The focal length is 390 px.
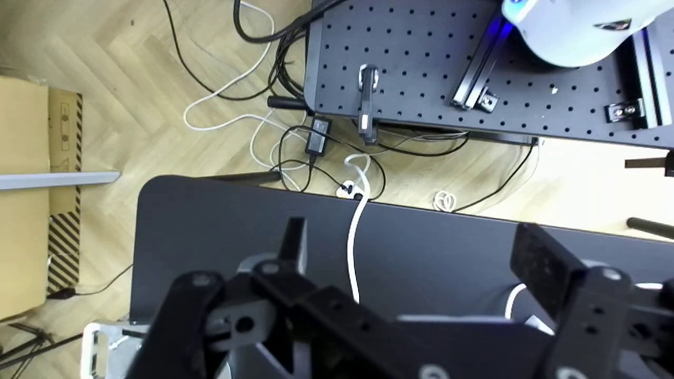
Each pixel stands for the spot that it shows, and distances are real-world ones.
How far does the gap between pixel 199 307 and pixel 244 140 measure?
4.574ft

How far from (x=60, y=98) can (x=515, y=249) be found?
1719 mm

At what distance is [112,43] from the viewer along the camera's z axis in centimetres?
147.4

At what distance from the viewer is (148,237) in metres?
0.66

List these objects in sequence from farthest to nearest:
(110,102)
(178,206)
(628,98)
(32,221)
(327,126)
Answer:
(110,102) → (32,221) → (327,126) → (178,206) → (628,98)

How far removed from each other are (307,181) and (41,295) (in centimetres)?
106.7

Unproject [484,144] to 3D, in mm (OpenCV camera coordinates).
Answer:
(480, -156, 1271)

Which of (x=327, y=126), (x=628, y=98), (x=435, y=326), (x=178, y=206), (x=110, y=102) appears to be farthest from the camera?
(x=110, y=102)

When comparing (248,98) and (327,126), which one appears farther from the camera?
(248,98)

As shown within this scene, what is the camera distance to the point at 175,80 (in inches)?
57.26

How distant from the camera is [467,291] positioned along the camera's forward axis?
60.3cm

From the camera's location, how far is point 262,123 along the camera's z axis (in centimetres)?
141.8

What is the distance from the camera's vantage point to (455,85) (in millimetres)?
521

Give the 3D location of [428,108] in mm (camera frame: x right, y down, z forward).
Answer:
(123, -114, 529)

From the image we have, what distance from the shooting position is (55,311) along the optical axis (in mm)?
1580

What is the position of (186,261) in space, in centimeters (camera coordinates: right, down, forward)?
(-25.6, 11.7, 65.1)

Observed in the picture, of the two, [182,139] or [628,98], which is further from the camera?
[182,139]

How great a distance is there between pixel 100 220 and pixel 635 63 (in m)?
1.71

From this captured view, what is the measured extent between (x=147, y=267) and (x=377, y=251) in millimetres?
393

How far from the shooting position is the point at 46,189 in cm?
139.3

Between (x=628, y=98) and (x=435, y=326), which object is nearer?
(x=435, y=326)

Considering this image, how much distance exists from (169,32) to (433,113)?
1287 millimetres

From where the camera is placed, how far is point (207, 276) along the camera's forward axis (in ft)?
0.36
